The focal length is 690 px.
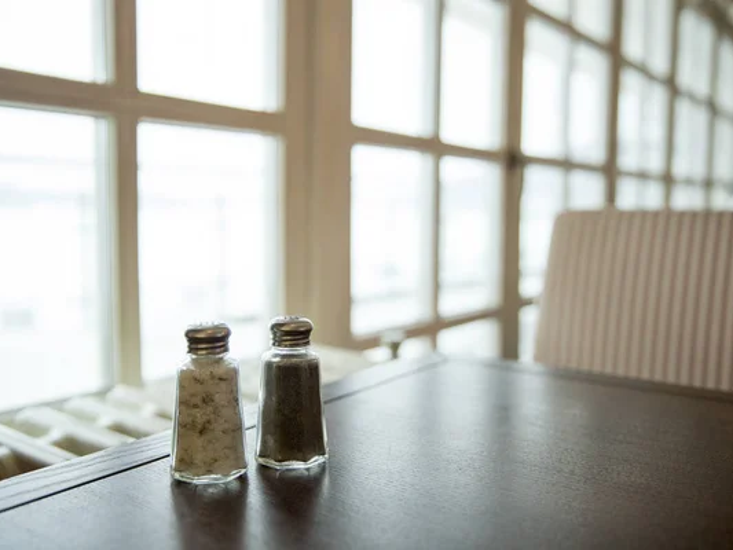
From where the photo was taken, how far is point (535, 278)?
2428mm

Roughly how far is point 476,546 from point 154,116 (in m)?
0.86

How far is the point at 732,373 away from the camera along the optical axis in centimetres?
113

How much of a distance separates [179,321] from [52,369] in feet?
0.72

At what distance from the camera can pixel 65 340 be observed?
1.20m

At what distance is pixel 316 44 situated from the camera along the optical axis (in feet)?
4.40

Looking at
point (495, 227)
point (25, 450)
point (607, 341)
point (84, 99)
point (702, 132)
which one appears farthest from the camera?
point (702, 132)

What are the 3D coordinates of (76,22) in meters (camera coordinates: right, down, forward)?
(-0.42, -0.37, 1.00)

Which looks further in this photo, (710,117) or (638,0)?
(710,117)

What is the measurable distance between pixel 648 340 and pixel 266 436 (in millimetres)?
872

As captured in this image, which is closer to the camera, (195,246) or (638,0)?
(195,246)

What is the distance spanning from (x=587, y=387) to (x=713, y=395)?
5.5 inches

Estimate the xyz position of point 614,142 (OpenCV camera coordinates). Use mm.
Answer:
(1008, -541, 2813)

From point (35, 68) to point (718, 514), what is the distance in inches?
36.7

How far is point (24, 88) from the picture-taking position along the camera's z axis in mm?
901

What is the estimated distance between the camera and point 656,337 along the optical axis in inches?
47.3

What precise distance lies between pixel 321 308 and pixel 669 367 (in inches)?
25.6

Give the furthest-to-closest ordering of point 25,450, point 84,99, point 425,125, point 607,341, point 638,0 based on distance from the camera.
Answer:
1. point 638,0
2. point 425,125
3. point 607,341
4. point 84,99
5. point 25,450

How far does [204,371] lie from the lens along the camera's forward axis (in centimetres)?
52

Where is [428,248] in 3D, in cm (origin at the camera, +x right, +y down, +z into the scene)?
(16, -7, 176)

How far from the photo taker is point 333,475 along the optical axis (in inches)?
21.0

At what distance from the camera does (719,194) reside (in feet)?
14.9

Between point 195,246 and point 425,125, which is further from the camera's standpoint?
point 425,125
